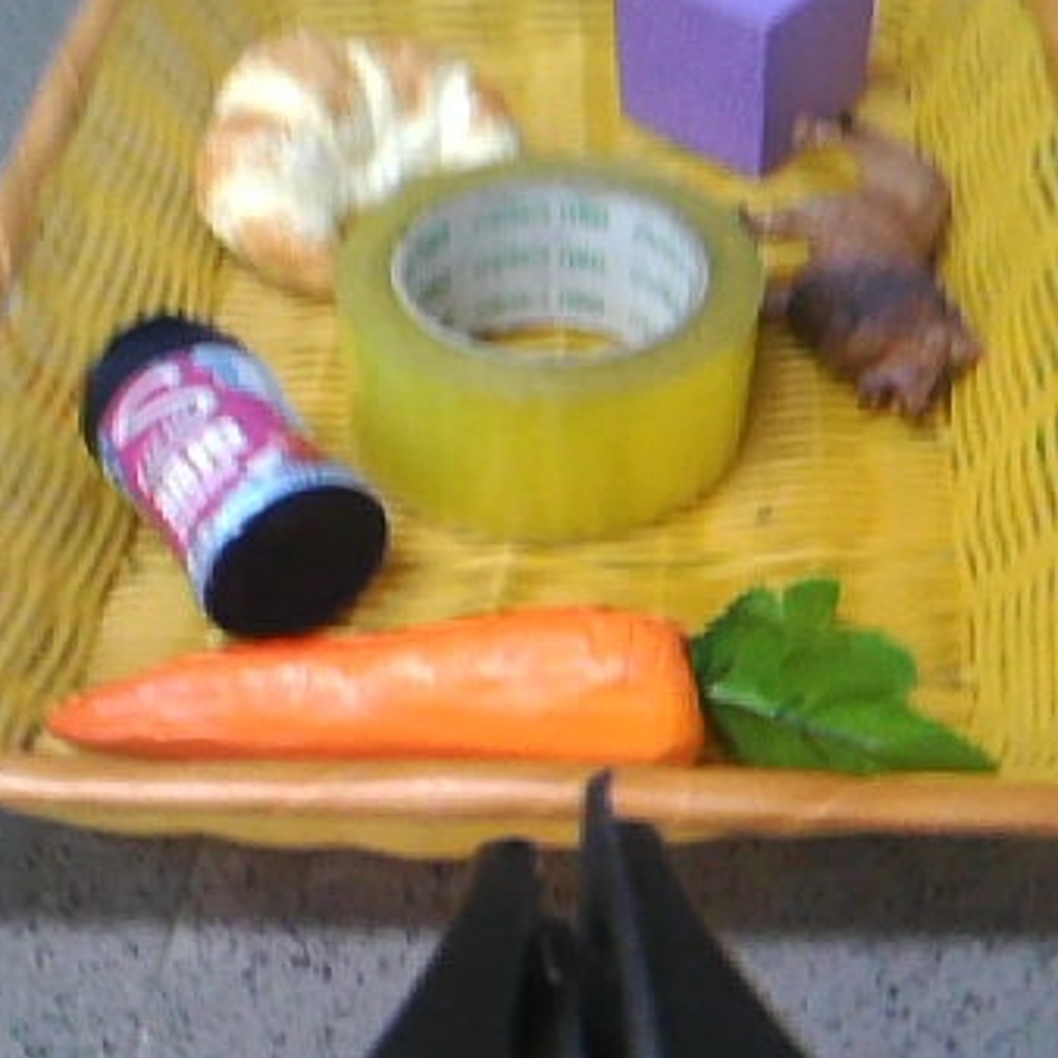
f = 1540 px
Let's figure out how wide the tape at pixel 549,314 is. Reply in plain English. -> The true width of the tape at pixel 549,314 is 0.099m.
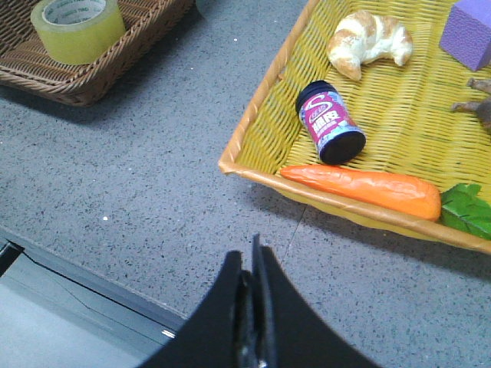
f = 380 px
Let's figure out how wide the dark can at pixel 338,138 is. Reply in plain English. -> The true width of the dark can at pixel 338,138 is 0.041m.
